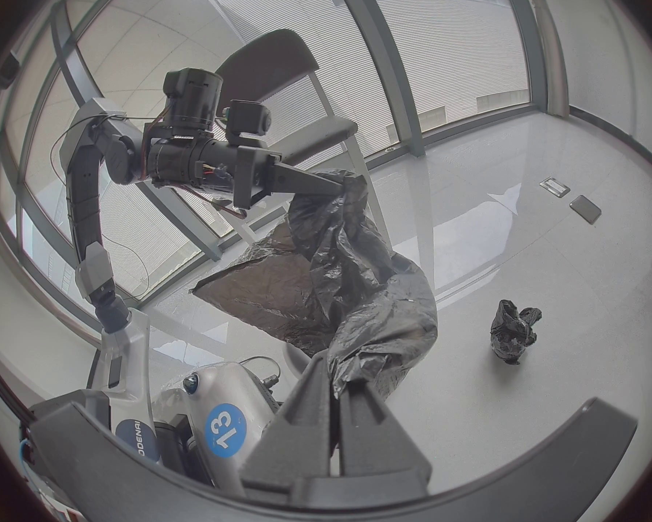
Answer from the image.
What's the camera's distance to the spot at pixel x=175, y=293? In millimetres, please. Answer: 1214 mm
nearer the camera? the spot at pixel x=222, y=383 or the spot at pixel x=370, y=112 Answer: The spot at pixel x=222, y=383
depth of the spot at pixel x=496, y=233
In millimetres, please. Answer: 484 mm
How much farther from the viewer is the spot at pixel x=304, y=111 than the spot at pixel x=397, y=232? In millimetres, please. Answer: 145 mm
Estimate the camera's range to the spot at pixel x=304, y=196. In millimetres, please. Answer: 172 mm
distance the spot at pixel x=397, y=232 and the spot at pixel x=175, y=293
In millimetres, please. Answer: 1566 mm
